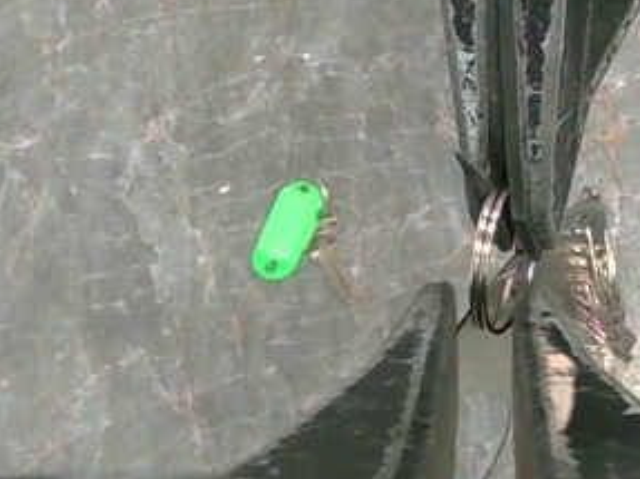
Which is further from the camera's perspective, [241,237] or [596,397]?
[241,237]

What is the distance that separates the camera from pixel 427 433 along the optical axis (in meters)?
0.093

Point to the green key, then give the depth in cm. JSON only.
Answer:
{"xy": [288, 228], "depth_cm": 45.1}

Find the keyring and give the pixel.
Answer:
(493, 257)

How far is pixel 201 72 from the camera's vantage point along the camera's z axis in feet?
1.639

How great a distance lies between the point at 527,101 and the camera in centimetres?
13.2

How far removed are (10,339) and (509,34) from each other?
380mm

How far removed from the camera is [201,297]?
0.453 meters

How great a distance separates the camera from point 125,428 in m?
0.438

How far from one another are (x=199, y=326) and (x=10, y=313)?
90 millimetres

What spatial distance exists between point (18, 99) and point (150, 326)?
0.487 feet

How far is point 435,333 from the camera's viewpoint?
0.122 meters

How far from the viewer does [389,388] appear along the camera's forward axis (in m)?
0.102

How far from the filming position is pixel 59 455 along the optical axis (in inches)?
17.33

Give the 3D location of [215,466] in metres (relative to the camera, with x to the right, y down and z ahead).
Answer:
(-0.041, 0.094, 0.422)

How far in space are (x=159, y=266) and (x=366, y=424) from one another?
1.241 ft

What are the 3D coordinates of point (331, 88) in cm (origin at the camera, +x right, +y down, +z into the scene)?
(0.7, -7.5, 47.9)

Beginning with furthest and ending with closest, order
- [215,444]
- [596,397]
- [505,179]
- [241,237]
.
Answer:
[241,237] → [215,444] → [505,179] → [596,397]

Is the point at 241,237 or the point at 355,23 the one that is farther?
the point at 355,23
